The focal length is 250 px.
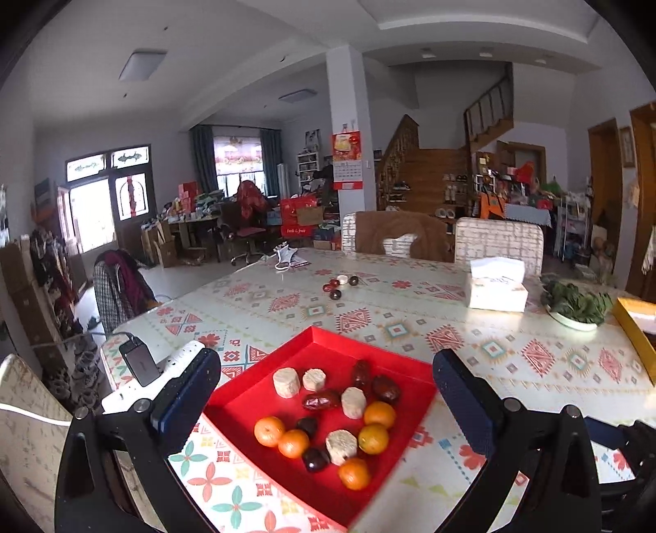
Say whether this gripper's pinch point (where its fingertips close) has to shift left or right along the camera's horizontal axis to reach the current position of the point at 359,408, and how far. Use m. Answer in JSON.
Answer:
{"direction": "right", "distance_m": 0.037}

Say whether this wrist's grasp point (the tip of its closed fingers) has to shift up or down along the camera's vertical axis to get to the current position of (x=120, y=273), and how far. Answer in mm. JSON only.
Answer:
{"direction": "up", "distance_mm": 48}

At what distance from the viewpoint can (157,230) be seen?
3675 millimetres

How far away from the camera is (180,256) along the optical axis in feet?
12.666

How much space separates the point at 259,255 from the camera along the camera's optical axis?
3475 mm

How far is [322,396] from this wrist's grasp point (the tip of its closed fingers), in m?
0.186

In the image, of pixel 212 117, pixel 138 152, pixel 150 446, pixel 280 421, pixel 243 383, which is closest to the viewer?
pixel 150 446

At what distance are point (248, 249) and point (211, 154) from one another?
341.2 centimetres

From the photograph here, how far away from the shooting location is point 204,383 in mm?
86

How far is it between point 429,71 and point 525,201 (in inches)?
154.06

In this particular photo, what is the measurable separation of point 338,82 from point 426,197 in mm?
2092

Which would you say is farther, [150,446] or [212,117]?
[212,117]

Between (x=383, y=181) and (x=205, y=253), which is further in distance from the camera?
(x=205, y=253)

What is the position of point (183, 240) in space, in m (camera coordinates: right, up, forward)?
(-2.497, 0.628, 3.865)

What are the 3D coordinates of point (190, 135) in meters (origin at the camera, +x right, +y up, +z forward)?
(-3.189, 3.280, 4.583)

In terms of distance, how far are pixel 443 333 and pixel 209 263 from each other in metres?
3.741

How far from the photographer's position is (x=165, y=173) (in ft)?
14.188

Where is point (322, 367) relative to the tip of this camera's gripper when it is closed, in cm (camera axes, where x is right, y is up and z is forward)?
(-0.8, -10.4, 23.7)

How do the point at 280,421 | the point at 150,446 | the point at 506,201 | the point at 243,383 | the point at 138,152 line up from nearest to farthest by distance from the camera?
the point at 150,446, the point at 280,421, the point at 243,383, the point at 506,201, the point at 138,152

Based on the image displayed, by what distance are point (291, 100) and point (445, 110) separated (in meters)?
3.478

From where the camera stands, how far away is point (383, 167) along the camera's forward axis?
336.6 cm

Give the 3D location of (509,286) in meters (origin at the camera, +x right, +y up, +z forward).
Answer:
(0.389, -0.022, 0.436)

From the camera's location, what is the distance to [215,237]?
11.792ft

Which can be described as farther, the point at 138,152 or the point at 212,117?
the point at 212,117

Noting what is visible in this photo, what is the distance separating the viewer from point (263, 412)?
0.286 m

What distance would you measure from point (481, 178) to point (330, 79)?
2.087 meters

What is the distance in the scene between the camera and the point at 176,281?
2958mm
